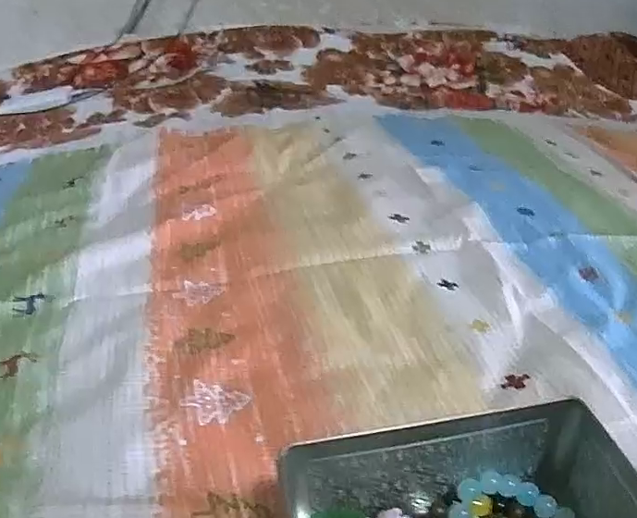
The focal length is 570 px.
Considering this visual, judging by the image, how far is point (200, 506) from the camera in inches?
10.28

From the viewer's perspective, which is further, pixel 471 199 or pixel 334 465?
pixel 471 199

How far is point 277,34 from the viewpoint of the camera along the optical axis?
1.081 meters

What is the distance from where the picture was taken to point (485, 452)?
9.49 inches

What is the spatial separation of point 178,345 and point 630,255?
43.1cm

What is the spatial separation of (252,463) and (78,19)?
105.3cm

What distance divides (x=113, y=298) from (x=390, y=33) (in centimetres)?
92.3

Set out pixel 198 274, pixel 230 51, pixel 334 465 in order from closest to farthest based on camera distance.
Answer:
pixel 334 465 → pixel 198 274 → pixel 230 51

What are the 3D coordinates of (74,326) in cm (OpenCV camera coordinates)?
(-18.4, 4.4, 40.0)

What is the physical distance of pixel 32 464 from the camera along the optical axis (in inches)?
11.01

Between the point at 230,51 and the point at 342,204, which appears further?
the point at 230,51

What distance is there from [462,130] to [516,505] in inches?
25.81

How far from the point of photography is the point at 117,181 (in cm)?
63.4

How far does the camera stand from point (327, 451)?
8.70 inches

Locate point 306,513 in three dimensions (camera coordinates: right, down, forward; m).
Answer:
(-0.006, 0.108, 0.226)

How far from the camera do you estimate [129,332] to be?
0.392 meters

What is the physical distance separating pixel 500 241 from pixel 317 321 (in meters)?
0.204

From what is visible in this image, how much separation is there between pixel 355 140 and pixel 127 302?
416 millimetres

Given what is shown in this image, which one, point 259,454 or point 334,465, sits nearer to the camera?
point 334,465

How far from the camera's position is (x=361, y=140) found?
0.743m

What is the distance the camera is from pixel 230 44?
1.061 m

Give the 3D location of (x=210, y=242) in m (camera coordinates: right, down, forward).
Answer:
(-0.097, -0.016, 0.509)

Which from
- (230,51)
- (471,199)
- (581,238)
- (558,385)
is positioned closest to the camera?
(558,385)
